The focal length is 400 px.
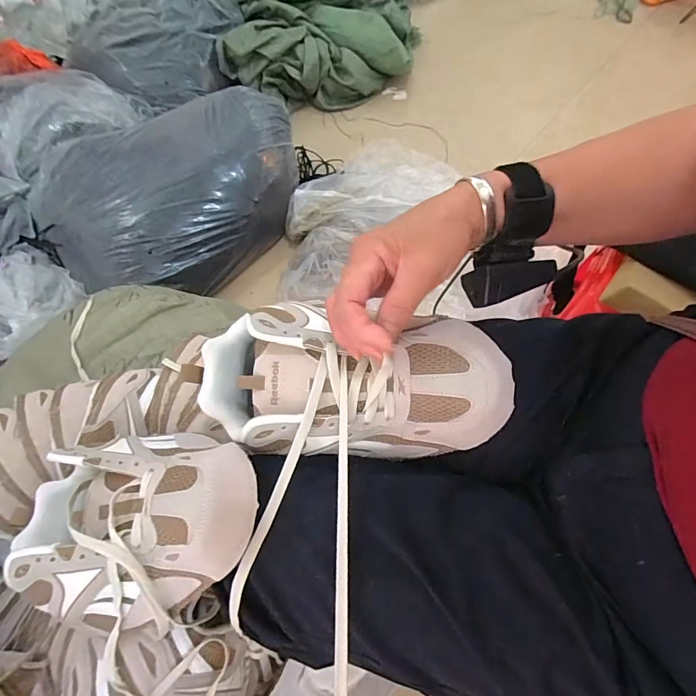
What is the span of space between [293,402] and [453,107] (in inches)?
46.46

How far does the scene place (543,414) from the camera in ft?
0.996

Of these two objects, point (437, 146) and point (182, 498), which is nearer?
point (182, 498)

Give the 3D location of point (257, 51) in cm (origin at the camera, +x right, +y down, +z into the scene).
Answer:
(-22.5, -73.5, 99.0)

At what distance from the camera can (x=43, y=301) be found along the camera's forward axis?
0.738m

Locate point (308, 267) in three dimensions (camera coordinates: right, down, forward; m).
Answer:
(-0.079, -0.161, 0.797)

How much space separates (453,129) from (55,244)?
103.3 centimetres

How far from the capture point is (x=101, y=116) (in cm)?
88.7

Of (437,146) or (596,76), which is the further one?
(596,76)

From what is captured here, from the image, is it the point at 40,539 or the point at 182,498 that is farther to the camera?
the point at 40,539

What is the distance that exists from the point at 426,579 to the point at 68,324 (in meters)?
0.616

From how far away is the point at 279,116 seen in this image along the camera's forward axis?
0.879 metres

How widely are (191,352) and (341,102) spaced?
0.983m

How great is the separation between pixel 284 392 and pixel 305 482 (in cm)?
6.9

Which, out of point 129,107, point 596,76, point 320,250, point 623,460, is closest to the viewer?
point 623,460

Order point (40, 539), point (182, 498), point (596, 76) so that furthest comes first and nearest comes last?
1. point (596, 76)
2. point (40, 539)
3. point (182, 498)

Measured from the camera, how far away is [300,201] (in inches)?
33.70

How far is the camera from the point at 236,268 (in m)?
0.872

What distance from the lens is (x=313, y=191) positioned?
2.830 feet

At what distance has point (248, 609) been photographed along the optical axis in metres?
0.281

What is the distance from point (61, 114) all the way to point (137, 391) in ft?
2.573

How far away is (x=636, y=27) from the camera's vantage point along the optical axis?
4.276ft

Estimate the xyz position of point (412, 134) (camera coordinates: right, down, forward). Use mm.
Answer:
(179, -591, 1109)
